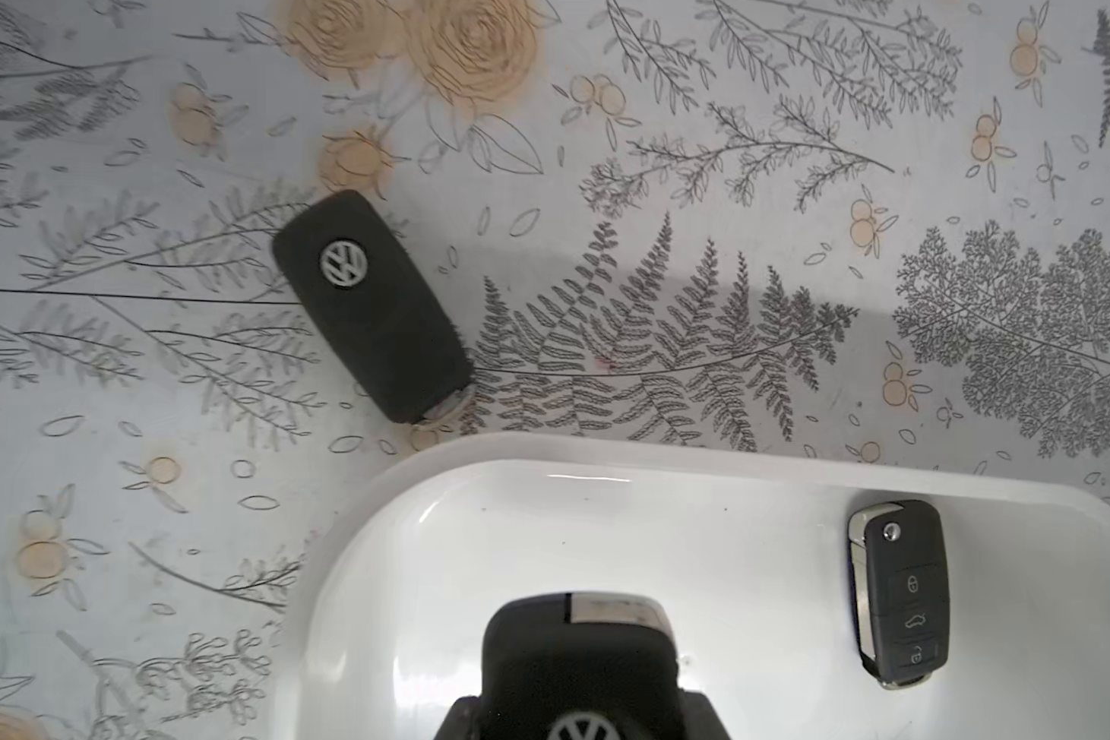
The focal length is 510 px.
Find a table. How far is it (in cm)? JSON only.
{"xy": [72, 456], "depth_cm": 15.5}
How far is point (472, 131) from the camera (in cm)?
16.8
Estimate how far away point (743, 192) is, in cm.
18.7
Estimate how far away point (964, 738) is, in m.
0.21
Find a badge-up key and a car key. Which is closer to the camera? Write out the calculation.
Badge-up key: at (371, 305), depth: about 15.1 cm
Car key: at (573, 655), depth: about 7.9 cm
Compare the depths: 7.9 < 15.1
Closer to the camera: car key
